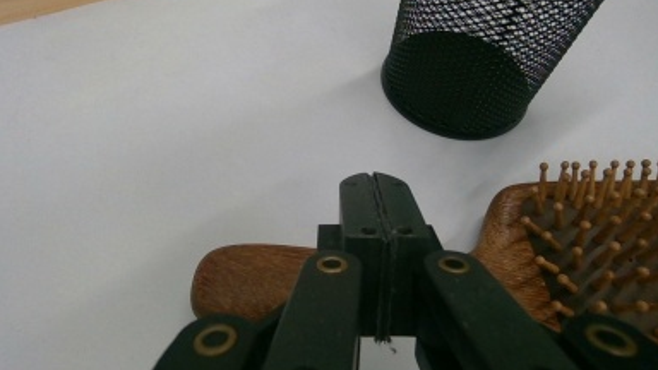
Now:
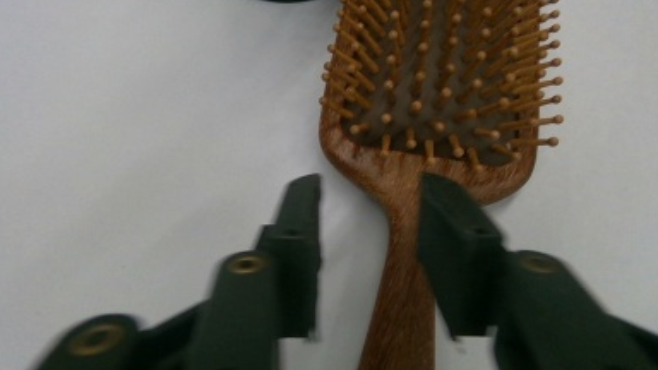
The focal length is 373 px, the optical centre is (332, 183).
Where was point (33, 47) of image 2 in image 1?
[206, 118]
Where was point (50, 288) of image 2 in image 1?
hidden
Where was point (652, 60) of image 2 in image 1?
out of view
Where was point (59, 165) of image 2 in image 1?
[204, 234]
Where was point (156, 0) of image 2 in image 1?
[324, 105]
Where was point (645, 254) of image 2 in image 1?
out of view
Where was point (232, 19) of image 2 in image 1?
[391, 139]
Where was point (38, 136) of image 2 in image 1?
[191, 200]
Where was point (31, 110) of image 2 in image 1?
[191, 174]
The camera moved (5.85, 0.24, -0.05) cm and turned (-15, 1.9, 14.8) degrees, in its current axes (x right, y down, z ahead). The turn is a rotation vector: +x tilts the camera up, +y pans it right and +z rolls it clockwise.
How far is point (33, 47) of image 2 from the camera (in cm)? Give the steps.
Same point in image 1: (206, 118)
Lens distortion: small
Corrected for the turn = (206, 118) rotated by (15, -1.9, -14.8) degrees = (156, 50)
Parallax in x = 156 − 33 = 123 px
Pixels from centre = 156 − 332 = -176 px
Depth = (focal length × move right − pixels from centre × move ahead) / parallax = (373 × 5.85 − (-176) × (-0.05)) / 123 = (2182.05 − 8.8) / 123 = 2173.25 / 123 = 17.7 cm
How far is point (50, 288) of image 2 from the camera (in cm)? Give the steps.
Same point in image 1: hidden, so can't triangulate
Estimated depth ≈ 13.9 cm
